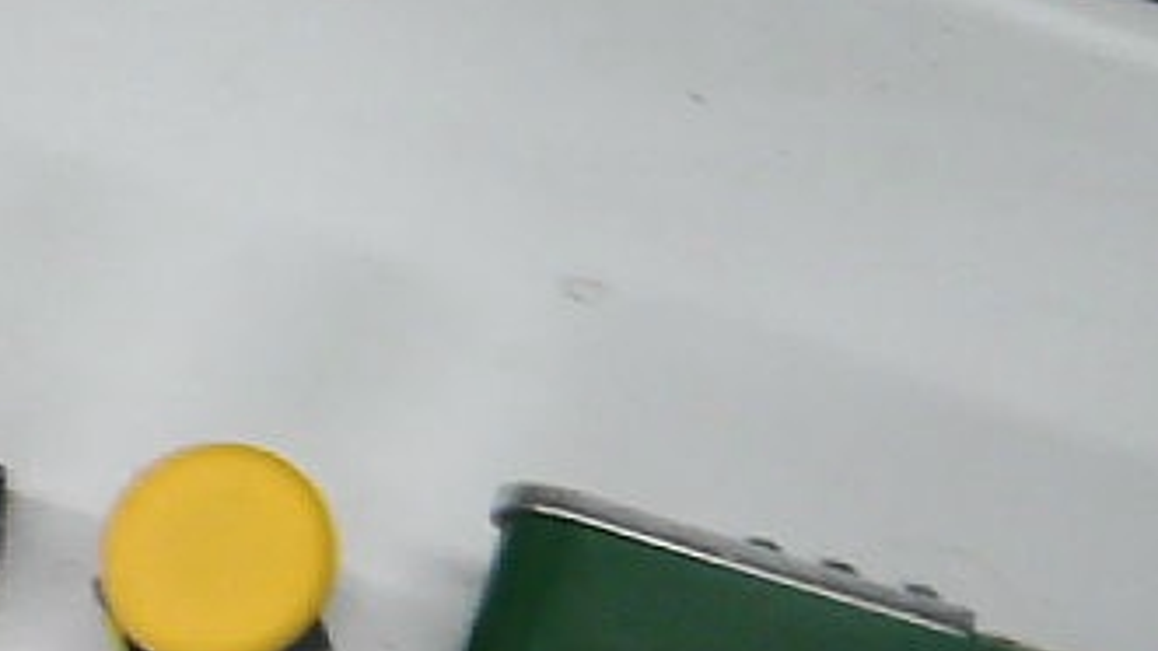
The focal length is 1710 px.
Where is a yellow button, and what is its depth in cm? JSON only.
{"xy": [218, 561], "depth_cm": 27.5}
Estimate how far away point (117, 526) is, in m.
0.276
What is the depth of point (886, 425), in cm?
37.1
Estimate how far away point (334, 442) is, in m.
0.360
